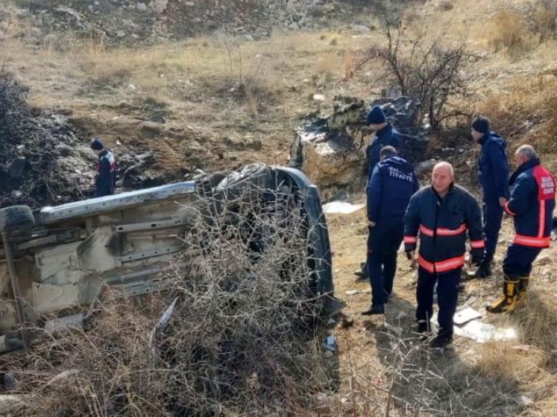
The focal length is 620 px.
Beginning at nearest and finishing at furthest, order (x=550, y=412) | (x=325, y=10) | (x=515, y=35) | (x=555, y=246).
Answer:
(x=550, y=412) → (x=555, y=246) → (x=515, y=35) → (x=325, y=10)

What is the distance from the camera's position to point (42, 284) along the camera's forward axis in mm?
4708

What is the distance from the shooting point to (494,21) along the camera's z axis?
13.6 metres

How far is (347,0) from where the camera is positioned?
21.8 m

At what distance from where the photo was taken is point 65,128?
37.8ft

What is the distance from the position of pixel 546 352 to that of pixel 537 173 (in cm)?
140

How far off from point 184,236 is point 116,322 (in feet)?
3.06

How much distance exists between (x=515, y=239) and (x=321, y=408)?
2333mm

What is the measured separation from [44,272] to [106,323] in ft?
3.31

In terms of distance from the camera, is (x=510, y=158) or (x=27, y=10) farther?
(x=27, y=10)

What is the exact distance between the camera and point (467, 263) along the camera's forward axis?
18.9 ft

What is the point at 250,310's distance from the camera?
388cm

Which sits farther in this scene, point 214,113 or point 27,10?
point 27,10

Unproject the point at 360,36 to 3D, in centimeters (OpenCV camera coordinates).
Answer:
(239, -504, 1813)

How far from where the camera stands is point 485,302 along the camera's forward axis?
17.7 feet

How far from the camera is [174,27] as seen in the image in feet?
62.1

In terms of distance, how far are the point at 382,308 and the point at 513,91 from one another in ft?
19.8

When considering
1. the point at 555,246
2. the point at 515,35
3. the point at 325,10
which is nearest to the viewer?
the point at 555,246

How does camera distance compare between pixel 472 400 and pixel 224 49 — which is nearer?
pixel 472 400

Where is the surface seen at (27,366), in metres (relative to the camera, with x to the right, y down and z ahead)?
(-1.83, 1.15, 4.49)

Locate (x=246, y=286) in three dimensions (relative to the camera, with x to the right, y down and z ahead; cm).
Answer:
(-20, 49, 392)

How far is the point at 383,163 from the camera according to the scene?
5.27 m

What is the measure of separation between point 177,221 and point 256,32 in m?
15.9
